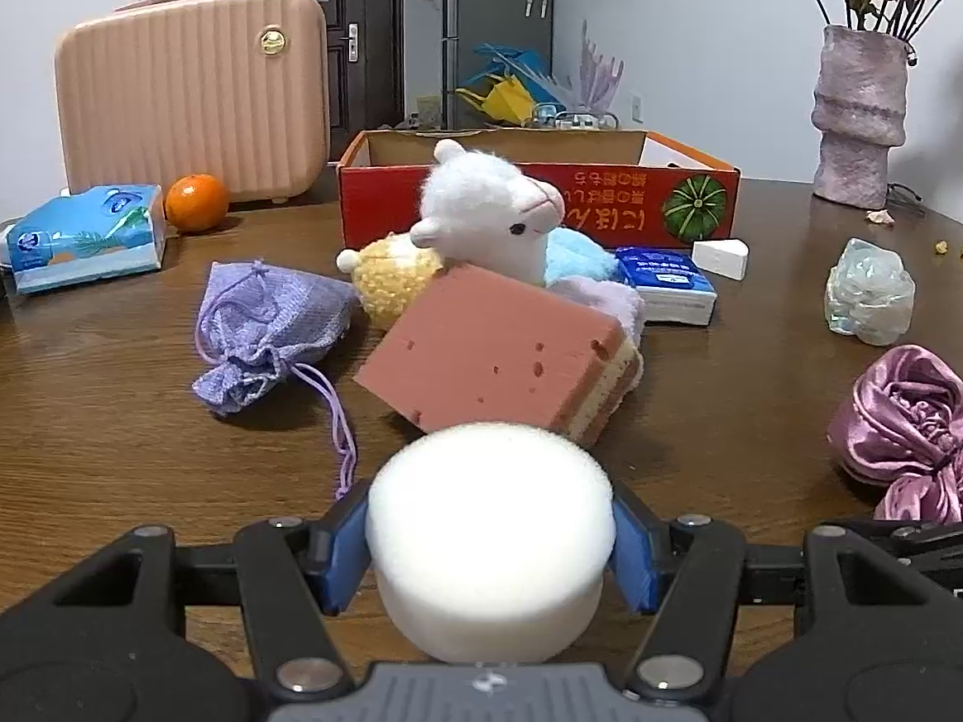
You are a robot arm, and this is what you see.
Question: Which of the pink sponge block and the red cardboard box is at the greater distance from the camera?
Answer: The red cardboard box is more distant.

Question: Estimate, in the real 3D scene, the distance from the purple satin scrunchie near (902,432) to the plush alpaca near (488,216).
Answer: Approximately 186 millimeters.

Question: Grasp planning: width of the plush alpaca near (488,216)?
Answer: Approximately 58 millimeters.

